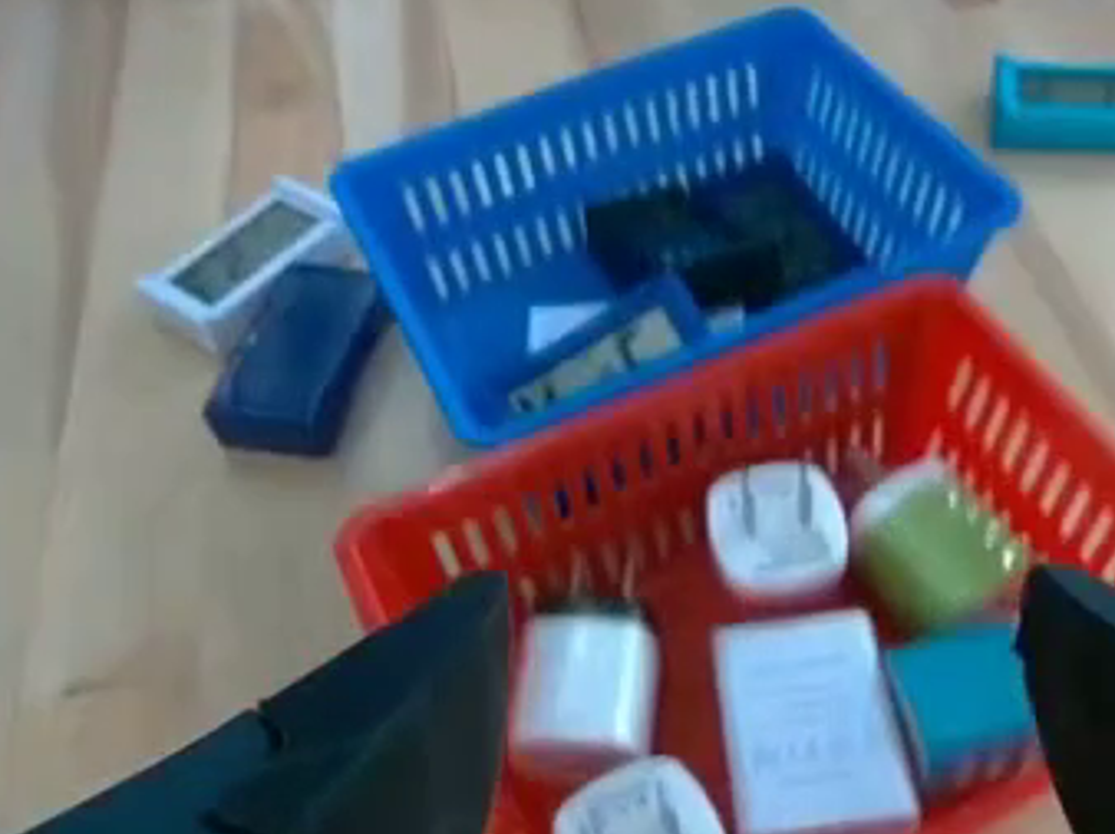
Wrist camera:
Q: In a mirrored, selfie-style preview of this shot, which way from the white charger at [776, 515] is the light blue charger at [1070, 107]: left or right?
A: left
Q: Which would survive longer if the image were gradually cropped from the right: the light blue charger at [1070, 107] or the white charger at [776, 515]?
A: the white charger
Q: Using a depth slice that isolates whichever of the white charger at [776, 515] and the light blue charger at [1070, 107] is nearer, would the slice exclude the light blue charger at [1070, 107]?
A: yes
